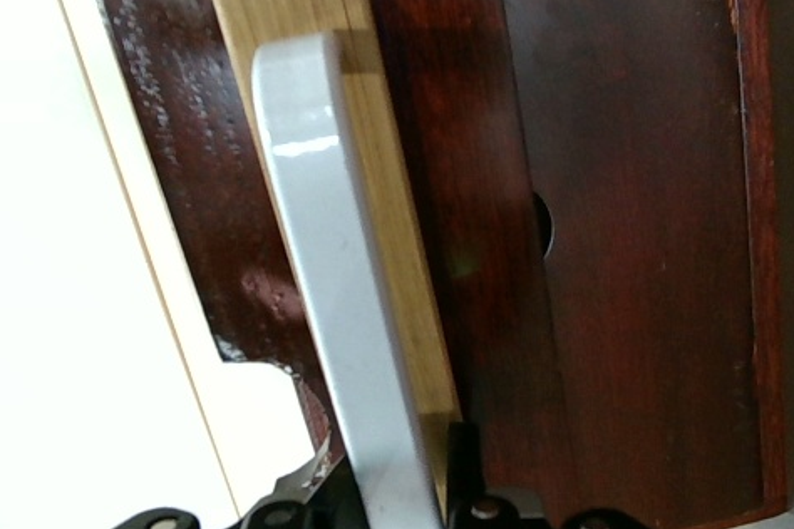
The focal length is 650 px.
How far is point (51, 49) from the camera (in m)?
0.23
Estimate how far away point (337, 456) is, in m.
0.15
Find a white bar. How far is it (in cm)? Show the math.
Pixel: (309, 148)
Edges: (314, 335), (391, 318)
Span in the image = sqrt((391 - 314)**2 + (335 - 318)**2) = 79 px
Real span ~ 1.4 cm
Depth = focal length * real span / span in the image = 650 * 1.4 / 79 = 11.5 cm
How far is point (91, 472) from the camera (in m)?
0.28
